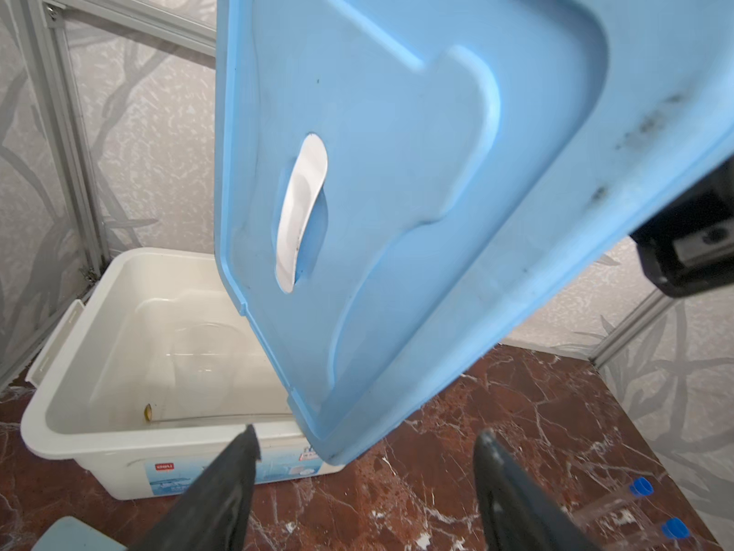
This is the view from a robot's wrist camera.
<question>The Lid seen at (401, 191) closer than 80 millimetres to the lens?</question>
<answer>no</answer>
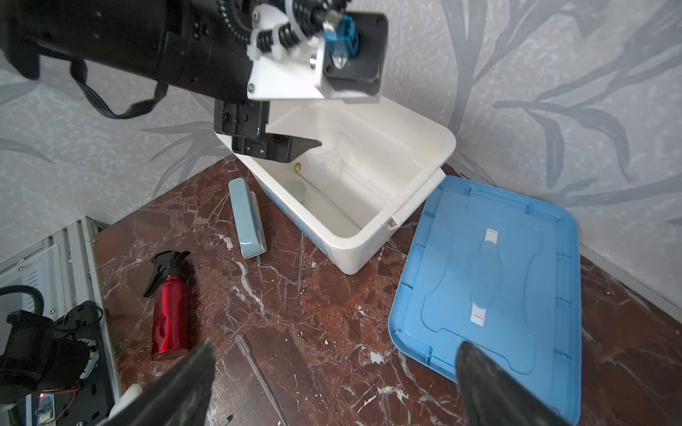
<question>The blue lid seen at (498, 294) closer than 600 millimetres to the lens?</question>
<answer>yes</answer>
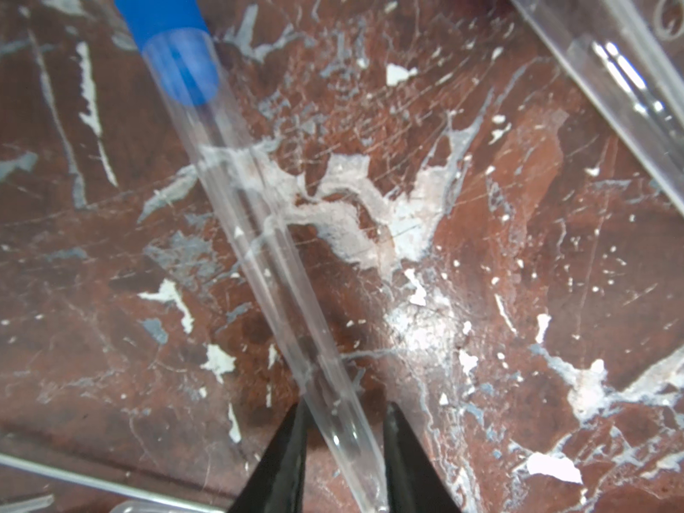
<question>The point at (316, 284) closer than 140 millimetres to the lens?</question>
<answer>yes</answer>
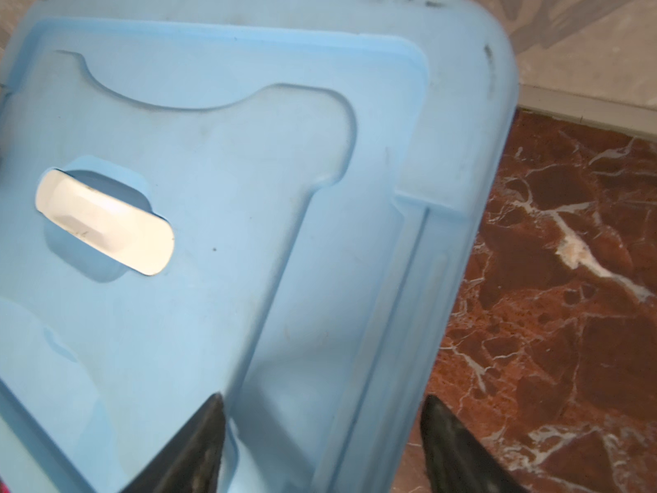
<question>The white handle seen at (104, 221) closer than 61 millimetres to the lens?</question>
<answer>no</answer>
